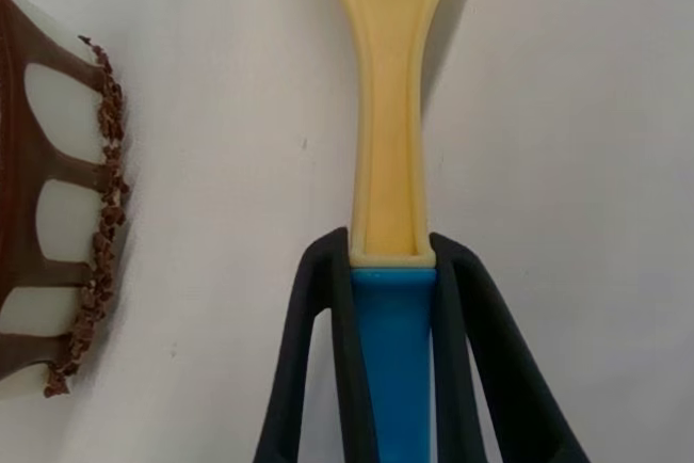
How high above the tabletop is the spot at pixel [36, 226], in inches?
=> Its height is 1.4 in.
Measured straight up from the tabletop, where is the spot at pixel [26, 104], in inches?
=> Its height is 1.6 in.
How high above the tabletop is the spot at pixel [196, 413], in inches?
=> It's 0.0 in up.
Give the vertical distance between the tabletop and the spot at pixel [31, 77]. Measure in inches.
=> It's 1.5 in up.
